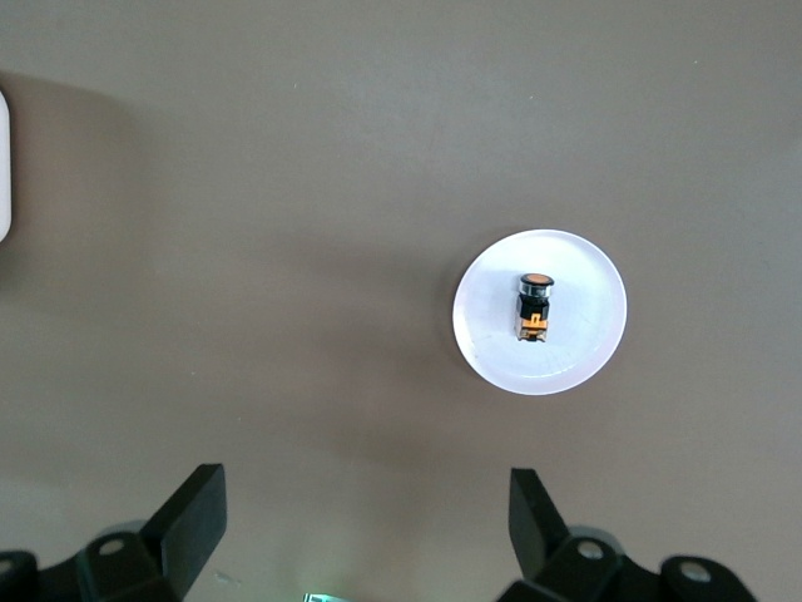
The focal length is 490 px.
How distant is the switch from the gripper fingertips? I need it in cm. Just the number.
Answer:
36.9
